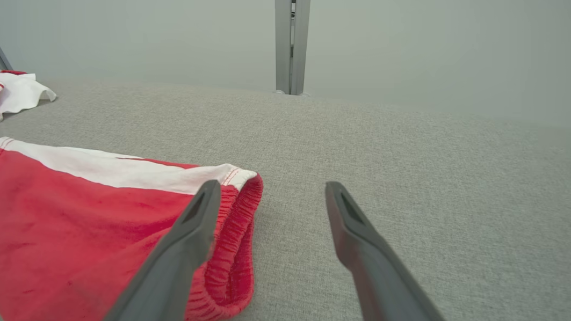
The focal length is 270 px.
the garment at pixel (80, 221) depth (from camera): 185 mm.
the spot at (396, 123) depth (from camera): 356 mm.
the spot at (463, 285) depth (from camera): 188 mm.
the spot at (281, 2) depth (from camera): 607 mm.
